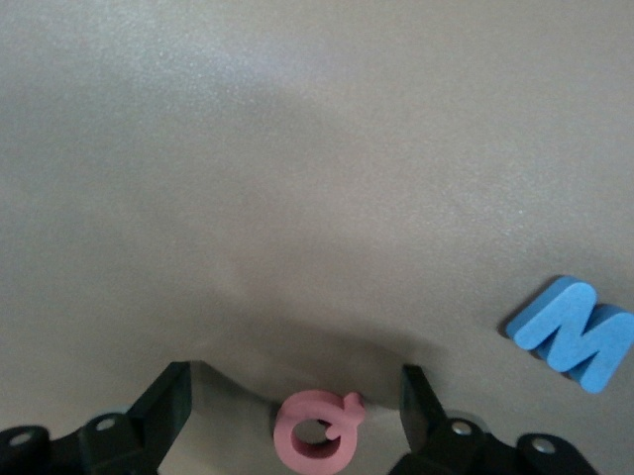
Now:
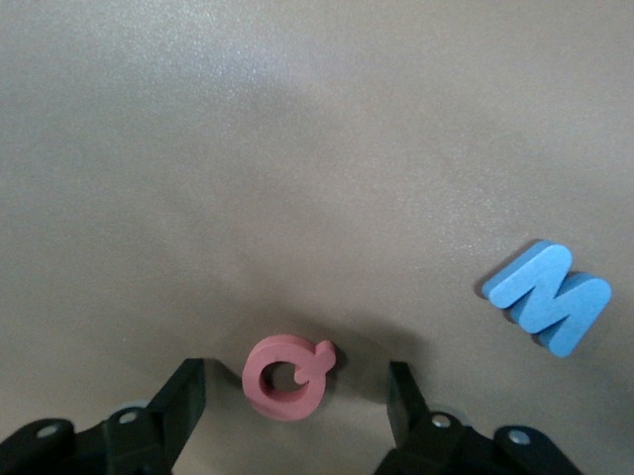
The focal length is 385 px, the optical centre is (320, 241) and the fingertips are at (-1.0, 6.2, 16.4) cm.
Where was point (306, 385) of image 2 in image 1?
[338, 440]
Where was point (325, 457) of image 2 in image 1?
out of view
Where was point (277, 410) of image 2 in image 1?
[311, 466]
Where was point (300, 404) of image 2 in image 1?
[333, 459]
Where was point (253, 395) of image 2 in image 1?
[284, 453]
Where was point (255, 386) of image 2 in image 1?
[287, 444]
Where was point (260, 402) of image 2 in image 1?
[293, 460]
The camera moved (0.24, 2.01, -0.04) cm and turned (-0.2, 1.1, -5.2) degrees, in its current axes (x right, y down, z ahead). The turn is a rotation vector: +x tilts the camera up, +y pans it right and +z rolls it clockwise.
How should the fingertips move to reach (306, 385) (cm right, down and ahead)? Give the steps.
In image 1: (338, 440)
Lens distortion: small
Corrected for the turn = (338, 440) rotated by (0.2, -1.1, 5.2) degrees = (313, 439)
Disparity in y = 439 - 385 = 54 px
Pixels from centre = 439 - 241 = 198 px
Depth = (focal length * move down - pixels from centre * move ahead) / disparity = (385 * 2.01 - 198 * (-0.04)) / 54 = (773.85 - (-7.92)) / 54 = 781.77 / 54 = 14.5 cm
Right of the camera = (x - centre x) * depth / focal length = (306 - 320) * 14.5 / 385 = -0.5 cm
Down from the camera = (y - centre y) * depth / focal length = (385 - 241) * 14.5 / 385 = 5.4 cm
From the fingertips = (right, down, depth) - fingertips = (-0.5, 5.4, 14.5) - (-1.0, 6.2, 16.4) = (0.5, -0.8, -1.9) cm
Between the fingers? yes
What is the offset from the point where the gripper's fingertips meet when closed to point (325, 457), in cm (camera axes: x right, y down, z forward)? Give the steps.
In image 1: out of view, so can't triangulate
Depth by eye: about 15.8 cm
Right of the camera = (x - centre x) * depth / focal length = (325 - 320) * 15.8 / 385 = 0.2 cm
Down from the camera = (y - centre y) * depth / focal length = (457 - 241) * 15.8 / 385 = 8.9 cm
From the fingertips = (right, down, depth) - fingertips = (0.2, 8.9, 15.8) - (-1.0, 6.2, 16.4) = (1.2, 2.7, -0.6) cm
Between the fingers? no
